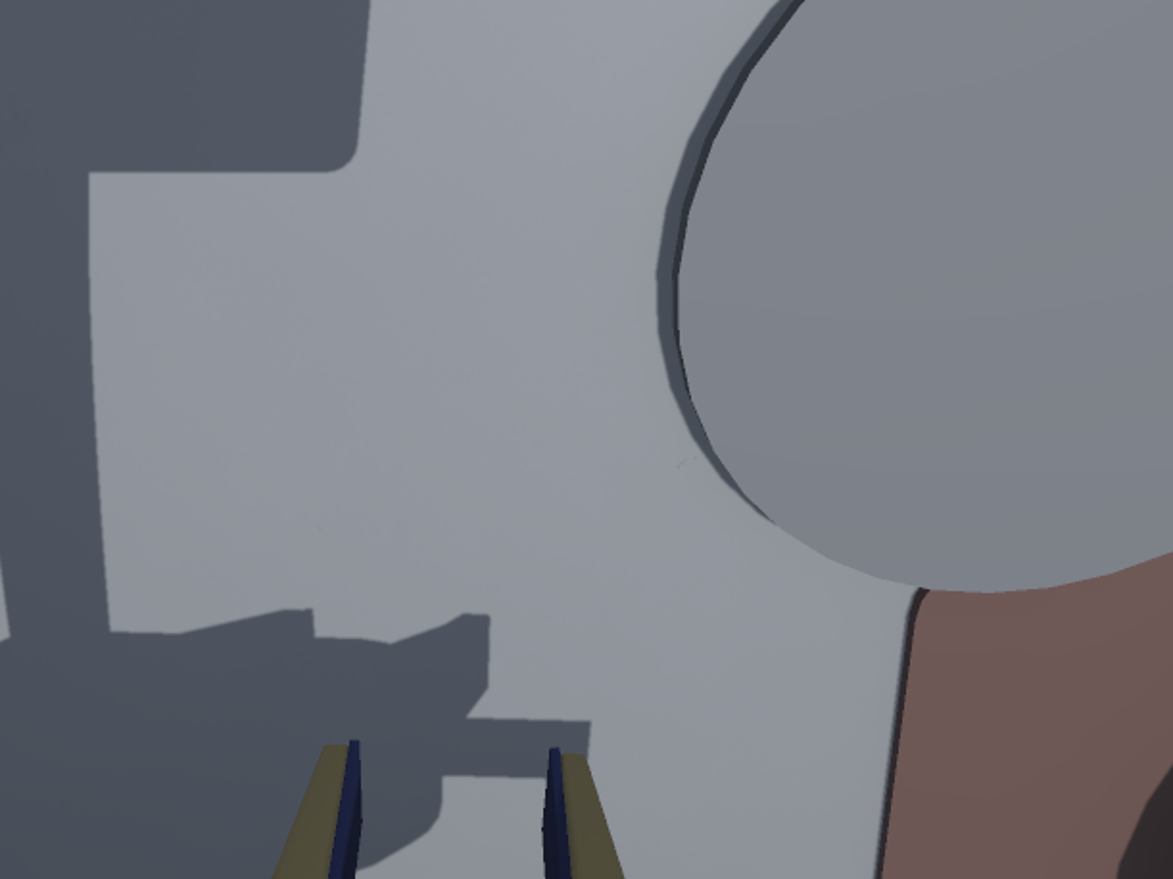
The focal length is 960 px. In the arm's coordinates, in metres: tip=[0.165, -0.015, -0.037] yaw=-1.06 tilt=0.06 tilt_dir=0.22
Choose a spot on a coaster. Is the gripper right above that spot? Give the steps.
Coaster: pixel (989, 265)
Where the gripper would land: (454, 619)
Gap right in the image: about 0.068 m
Gap up in the image: about 0.064 m
Image right, in the arm's axes = (cos(yaw), sin(yaw)) = (cos(-1.06), sin(-1.06)) = (0.489, -0.872)
Image up, in the arm's axes = (-sin(yaw), cos(yaw)) = (0.872, 0.489)
Move = gap right * image right + gap up * image up = 0.068 * (0.489, -0.872) + 0.064 * (0.872, 0.489) = (0.089, -0.028) m
Goal = tip + move = (0.165, -0.015) + (0.089, -0.028) = (0.254, -0.043) m
Length of the move = sqrt(0.089^2 + (-0.028)^2) = 0.093 m
Lined up (within 0.02 m)? 0.093 >= 0.02, so no
